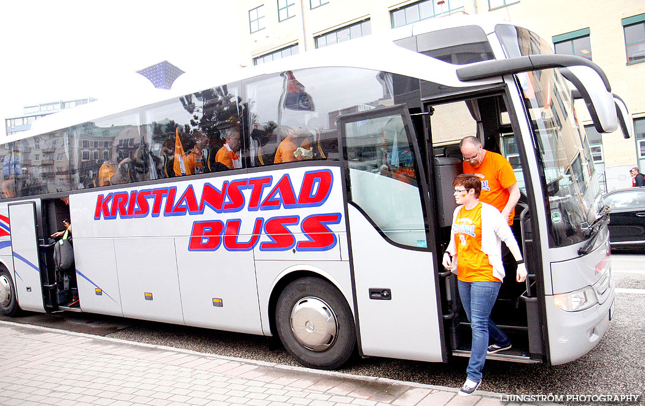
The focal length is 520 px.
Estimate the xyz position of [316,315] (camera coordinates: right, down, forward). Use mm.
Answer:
(-63, 1219, 5605)

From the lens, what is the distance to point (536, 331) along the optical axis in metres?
4.40

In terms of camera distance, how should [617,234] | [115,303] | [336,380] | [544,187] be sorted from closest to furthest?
[544,187]
[336,380]
[115,303]
[617,234]

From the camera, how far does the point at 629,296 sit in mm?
7715

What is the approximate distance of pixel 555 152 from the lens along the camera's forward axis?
466 cm

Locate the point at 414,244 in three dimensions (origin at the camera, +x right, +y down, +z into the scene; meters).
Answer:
(0.87, 0.40, 4.89)

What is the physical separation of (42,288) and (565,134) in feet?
28.6

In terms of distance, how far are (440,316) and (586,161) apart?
237cm

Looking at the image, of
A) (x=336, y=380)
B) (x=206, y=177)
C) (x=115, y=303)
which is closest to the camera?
(x=336, y=380)

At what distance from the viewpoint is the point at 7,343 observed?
25.1 feet

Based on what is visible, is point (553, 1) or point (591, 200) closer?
point (591, 200)

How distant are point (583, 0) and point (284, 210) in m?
22.1

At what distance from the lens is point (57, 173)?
882 cm

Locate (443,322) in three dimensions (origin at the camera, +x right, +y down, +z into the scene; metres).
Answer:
(1.11, 1.10, 4.75)

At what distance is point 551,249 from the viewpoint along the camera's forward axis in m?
4.30

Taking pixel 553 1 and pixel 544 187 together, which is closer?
pixel 544 187

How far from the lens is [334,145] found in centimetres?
538

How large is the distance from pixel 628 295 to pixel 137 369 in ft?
22.9

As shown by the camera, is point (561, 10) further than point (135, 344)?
Yes

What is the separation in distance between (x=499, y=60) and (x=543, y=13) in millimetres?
21723

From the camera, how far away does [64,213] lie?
9070 millimetres

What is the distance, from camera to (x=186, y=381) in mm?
5375

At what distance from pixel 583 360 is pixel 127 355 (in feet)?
17.5
